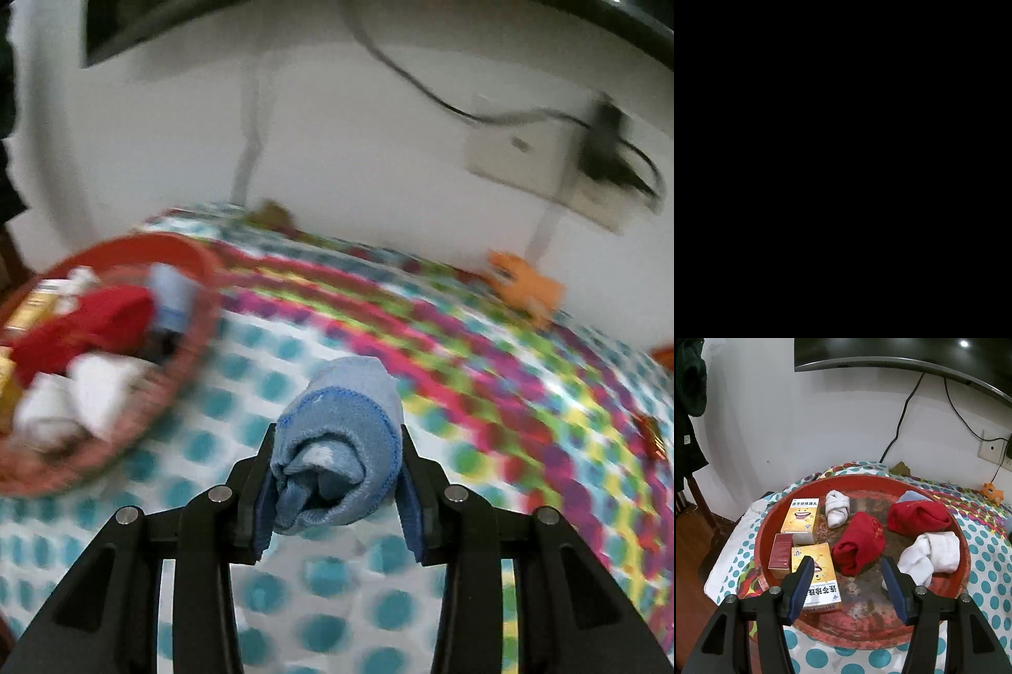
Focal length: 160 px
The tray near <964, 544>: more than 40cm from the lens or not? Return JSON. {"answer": false}
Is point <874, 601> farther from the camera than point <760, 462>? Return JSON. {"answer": false}
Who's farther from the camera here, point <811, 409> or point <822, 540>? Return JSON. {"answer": "point <811, 409>"}
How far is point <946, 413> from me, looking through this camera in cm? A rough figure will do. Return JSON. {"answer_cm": 30}
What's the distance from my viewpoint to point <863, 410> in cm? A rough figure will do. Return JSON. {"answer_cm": 37}
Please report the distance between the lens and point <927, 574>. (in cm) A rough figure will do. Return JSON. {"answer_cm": 14}
